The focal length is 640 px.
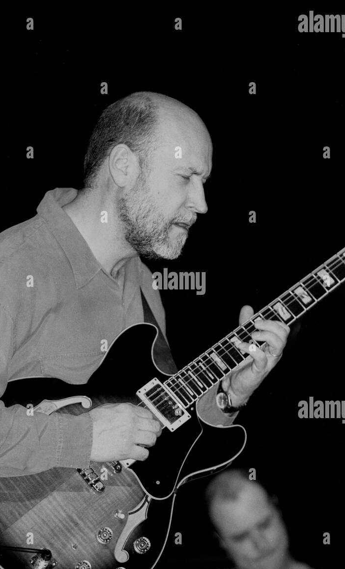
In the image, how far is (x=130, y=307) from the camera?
1.65 meters

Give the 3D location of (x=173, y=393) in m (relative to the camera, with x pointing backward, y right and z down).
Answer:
(-1.58, 0.00, 0.27)

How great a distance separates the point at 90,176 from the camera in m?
1.66

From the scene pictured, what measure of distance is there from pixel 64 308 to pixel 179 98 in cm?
64

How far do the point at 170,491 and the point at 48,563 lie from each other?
34 cm

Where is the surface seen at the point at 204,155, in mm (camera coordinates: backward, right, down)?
(-1691, 84, -339)

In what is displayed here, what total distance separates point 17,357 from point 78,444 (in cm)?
25

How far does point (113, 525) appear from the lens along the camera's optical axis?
152cm

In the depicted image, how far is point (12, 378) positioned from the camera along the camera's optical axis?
1.53 metres

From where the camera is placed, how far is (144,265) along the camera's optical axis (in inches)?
66.3

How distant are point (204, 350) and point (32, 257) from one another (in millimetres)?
491

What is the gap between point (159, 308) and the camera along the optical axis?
167cm

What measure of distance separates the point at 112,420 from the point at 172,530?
332 mm

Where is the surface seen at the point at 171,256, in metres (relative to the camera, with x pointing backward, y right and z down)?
(-1.69, 0.00, -0.07)

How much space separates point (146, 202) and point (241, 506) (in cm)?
83

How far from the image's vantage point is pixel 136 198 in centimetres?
164

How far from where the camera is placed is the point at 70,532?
1518mm

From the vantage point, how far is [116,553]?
4.98ft
